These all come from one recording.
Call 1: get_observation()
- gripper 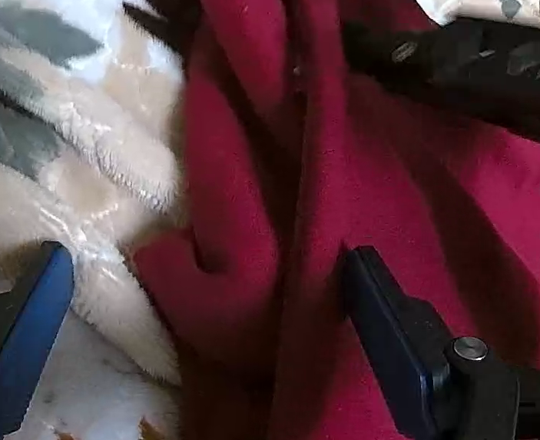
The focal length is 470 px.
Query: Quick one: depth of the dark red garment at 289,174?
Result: Approximately 14.0 centimetres.
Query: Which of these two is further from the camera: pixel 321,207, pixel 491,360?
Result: Pixel 321,207.
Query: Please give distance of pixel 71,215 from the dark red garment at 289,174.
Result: Approximately 6.3 centimetres.
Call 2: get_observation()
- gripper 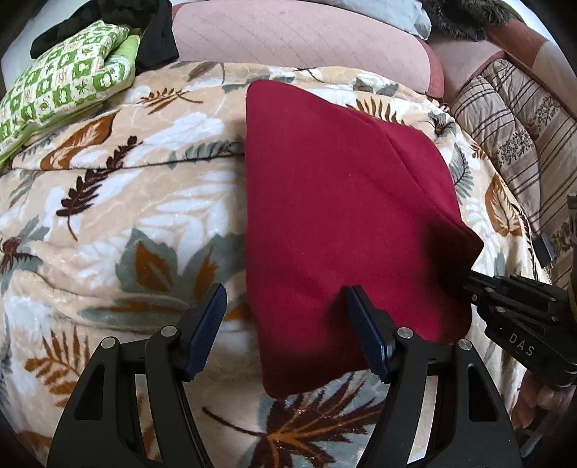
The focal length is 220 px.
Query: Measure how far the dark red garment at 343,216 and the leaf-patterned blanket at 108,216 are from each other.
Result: Approximately 21.3 centimetres.
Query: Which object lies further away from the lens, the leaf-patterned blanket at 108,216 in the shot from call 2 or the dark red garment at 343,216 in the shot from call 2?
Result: The leaf-patterned blanket.
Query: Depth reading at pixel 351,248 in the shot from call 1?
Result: Approximately 13.1 centimetres.
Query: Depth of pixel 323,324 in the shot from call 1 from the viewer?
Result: Approximately 11.8 centimetres.
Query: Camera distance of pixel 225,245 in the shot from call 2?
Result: Approximately 17.3 centimetres.
